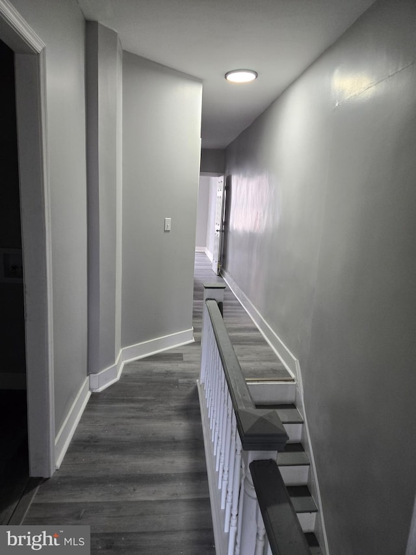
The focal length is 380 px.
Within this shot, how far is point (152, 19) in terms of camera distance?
233 centimetres

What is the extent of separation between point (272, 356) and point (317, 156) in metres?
1.80

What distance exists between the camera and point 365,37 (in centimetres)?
209

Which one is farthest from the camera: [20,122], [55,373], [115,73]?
[115,73]

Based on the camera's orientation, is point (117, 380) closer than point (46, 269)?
No

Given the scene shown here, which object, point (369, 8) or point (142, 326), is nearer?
point (369, 8)

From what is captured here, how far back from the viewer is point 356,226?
2119mm

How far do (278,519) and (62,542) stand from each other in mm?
1284

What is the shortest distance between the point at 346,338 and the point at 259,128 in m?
3.32

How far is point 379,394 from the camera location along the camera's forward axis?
1790 mm

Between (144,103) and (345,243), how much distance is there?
1.98 meters

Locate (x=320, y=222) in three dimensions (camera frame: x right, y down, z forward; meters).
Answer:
(0.80, -0.39, 2.67)

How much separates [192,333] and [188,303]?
350 mm

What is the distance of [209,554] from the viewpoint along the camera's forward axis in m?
1.66

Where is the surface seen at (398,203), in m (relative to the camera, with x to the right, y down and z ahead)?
(0.87, -0.34, 1.72)

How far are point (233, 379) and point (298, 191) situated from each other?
2117 mm

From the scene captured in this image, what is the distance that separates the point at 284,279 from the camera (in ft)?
11.4

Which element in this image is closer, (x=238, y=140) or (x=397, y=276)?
(x=397, y=276)

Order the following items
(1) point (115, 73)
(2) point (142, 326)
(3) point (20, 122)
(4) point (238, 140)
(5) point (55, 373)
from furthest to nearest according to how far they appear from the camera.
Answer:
(4) point (238, 140), (2) point (142, 326), (1) point (115, 73), (5) point (55, 373), (3) point (20, 122)

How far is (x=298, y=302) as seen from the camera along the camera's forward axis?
3062mm

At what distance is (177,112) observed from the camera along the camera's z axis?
130 inches

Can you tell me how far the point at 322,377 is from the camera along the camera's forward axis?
2486mm

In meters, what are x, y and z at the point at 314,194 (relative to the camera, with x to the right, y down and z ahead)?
(0.79, -0.62, 2.80)
